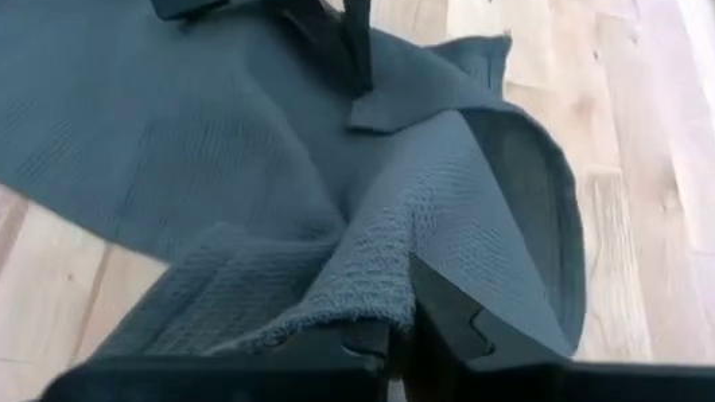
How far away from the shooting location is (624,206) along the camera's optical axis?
314mm

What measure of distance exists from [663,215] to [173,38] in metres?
0.36

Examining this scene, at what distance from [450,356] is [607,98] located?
360mm

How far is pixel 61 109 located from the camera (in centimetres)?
24.9

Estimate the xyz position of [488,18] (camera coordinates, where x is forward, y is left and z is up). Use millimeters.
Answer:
(358, -108, 151)

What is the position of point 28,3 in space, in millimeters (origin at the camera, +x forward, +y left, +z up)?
(268, 207, 124)

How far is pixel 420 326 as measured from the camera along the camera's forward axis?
0.08 m

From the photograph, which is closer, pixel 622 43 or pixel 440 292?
pixel 440 292

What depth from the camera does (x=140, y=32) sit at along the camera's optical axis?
268 millimetres

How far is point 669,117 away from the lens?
0.36 m

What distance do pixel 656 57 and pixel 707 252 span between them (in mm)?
179

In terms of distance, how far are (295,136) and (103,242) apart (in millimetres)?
120

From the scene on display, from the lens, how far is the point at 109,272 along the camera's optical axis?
22.9cm

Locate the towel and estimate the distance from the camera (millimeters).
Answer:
(352,289), 78 millimeters

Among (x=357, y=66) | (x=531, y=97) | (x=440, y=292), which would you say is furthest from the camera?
(x=531, y=97)

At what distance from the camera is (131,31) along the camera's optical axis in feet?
0.88

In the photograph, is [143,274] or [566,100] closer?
[143,274]

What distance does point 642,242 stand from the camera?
30.5cm
